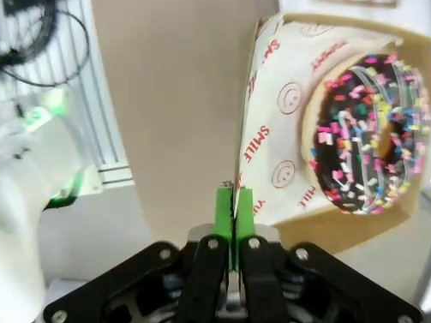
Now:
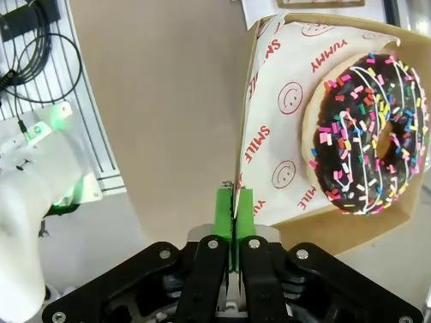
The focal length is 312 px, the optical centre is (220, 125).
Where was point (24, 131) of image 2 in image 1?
[21, 116]
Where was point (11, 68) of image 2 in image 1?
[13, 48]
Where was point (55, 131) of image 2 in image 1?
[55, 117]
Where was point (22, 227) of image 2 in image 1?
[21, 223]
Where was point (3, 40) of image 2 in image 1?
[6, 17]
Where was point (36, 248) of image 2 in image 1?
[36, 247]
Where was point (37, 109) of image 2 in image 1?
[36, 92]
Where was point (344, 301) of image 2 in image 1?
on the gripper
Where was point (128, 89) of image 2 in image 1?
[146, 75]
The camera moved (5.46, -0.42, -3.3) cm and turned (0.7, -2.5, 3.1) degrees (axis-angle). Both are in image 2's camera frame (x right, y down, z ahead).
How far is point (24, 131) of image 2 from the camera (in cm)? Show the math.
In image 1: (21, 116)
Lens distortion: too large to triangulate
Depth ≈ 56.8 cm
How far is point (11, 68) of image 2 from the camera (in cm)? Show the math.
In image 1: (13, 48)
Lens distortion: too large to triangulate
Depth ≈ 55.3 cm
